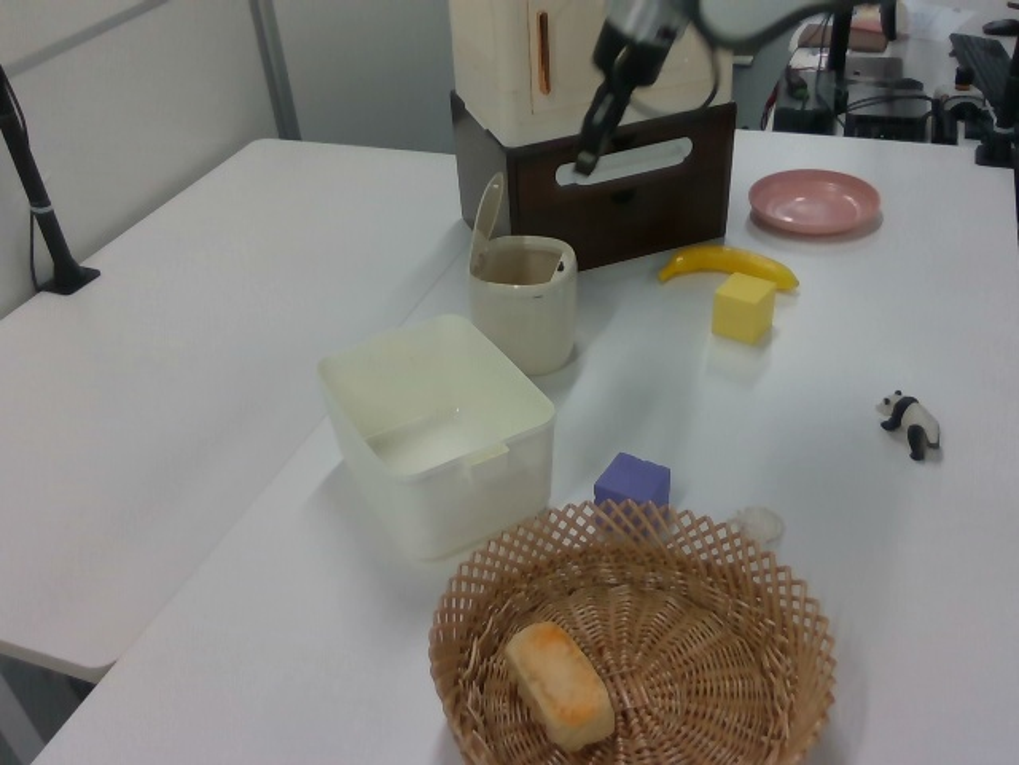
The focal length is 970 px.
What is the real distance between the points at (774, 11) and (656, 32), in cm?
16.1
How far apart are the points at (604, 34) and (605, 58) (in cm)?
2.4
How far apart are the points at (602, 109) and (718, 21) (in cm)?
19.8
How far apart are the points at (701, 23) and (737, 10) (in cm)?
3.9
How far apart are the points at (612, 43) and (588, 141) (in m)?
0.109
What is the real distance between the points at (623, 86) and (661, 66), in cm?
4.6
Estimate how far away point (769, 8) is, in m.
0.825
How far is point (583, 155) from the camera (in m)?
1.090
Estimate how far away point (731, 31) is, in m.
0.845
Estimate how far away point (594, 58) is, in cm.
102.0
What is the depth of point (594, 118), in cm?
101.5
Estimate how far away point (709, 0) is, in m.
0.836
